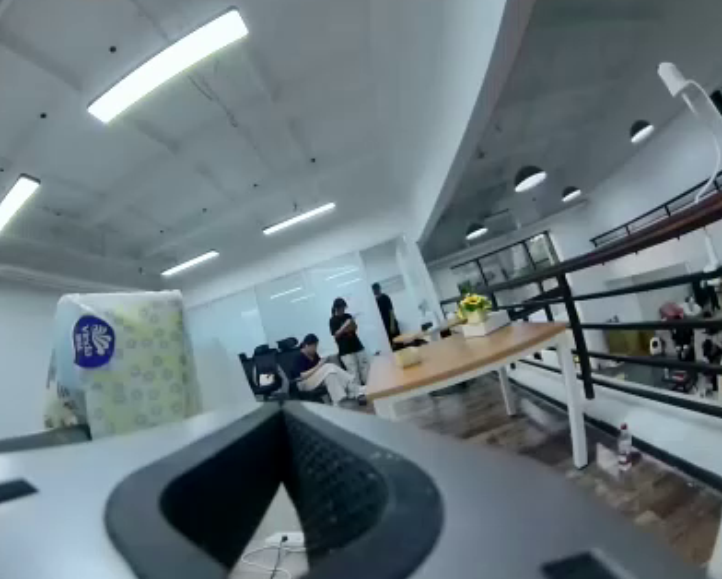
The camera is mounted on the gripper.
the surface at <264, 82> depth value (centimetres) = 250.3
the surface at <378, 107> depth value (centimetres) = 366.3
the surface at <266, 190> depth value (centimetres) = 440.0
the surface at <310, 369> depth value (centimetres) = 347.9
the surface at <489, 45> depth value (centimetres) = 130.7
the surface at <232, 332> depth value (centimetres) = 524.0
